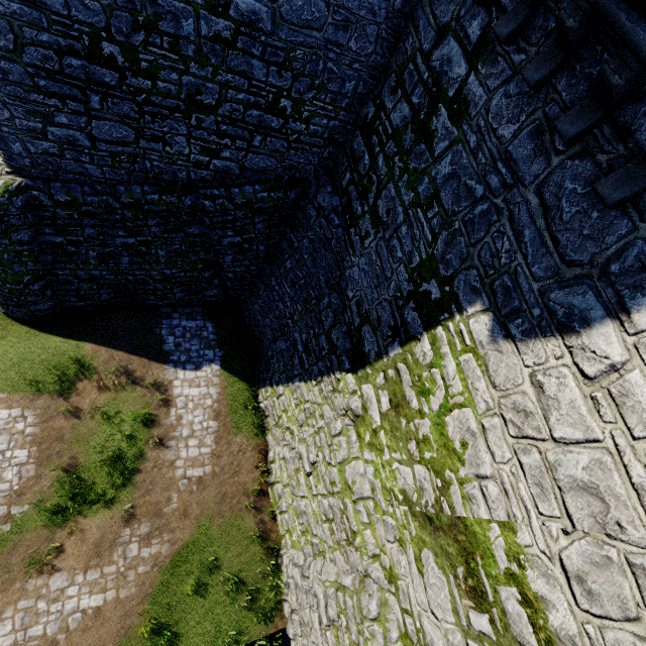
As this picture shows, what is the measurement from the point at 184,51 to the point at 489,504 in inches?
391

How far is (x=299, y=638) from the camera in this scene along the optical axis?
9.98m

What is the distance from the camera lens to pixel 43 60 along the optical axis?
6.10 metres

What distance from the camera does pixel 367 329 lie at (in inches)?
320

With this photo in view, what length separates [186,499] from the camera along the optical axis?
1069 centimetres

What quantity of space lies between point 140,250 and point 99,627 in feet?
35.4

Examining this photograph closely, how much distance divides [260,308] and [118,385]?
5.64 metres

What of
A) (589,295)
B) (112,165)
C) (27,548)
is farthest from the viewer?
(27,548)

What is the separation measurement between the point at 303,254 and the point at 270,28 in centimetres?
553

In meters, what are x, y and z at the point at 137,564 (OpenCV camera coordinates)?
(-5.53, 7.22, 9.64)

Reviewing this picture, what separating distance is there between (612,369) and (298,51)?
7922 millimetres

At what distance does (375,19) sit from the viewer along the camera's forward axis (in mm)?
6508

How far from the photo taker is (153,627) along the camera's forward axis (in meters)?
9.20

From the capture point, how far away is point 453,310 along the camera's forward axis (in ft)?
18.7

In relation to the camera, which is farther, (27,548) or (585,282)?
(27,548)

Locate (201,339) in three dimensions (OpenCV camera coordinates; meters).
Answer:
(-4.89, 0.67, 12.98)

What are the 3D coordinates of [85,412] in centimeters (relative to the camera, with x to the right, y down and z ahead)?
(-797, 300, 1084)

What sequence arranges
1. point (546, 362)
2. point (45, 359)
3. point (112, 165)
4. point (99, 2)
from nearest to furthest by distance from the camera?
point (546, 362) < point (99, 2) < point (112, 165) < point (45, 359)

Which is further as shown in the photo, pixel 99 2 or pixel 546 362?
pixel 99 2

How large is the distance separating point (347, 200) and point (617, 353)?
700 cm

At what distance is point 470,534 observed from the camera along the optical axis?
17.8 feet

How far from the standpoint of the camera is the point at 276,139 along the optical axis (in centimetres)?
853

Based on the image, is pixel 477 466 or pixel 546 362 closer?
pixel 546 362
